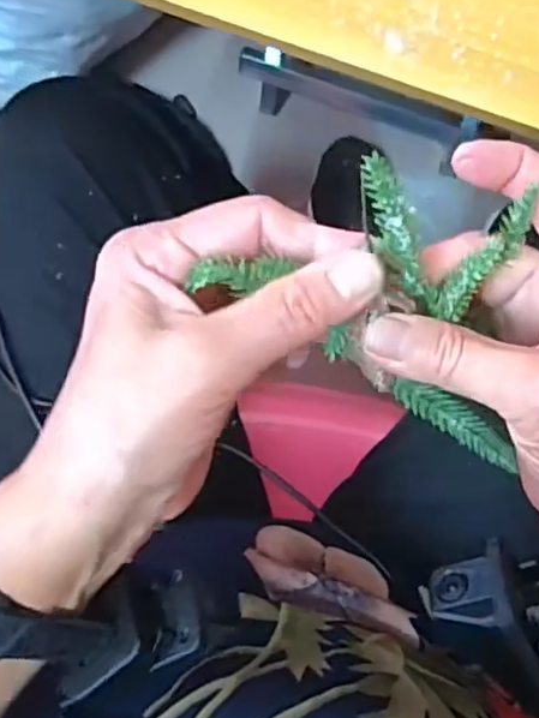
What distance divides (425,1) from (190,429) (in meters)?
0.254

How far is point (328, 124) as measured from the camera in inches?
33.31

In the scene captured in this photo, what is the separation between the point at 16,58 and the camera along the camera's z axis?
2.429 feet

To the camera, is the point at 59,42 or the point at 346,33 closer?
the point at 346,33

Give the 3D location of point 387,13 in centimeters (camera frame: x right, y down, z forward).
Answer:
(5.8, -17.0, 33.7)

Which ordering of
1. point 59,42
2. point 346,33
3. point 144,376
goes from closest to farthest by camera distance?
point 144,376 → point 346,33 → point 59,42

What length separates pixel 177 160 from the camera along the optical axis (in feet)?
1.511

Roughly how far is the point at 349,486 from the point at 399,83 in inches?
10.72

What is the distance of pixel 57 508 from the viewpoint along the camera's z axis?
0.217m

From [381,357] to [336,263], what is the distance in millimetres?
33

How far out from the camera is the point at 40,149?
1.387ft

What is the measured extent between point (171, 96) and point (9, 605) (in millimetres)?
732

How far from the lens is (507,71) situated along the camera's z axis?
1.094 feet

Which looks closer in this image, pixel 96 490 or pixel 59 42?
pixel 96 490

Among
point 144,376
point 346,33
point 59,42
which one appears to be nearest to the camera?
point 144,376

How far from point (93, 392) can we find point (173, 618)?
0.329ft

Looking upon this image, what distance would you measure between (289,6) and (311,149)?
534mm

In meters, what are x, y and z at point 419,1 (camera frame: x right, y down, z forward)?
(0.074, -0.176, 0.336)

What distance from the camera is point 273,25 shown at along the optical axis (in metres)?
0.339

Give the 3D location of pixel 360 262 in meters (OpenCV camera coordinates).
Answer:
(0.027, -0.029, 0.205)

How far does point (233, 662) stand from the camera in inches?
11.48

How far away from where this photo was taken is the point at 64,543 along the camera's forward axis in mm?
222
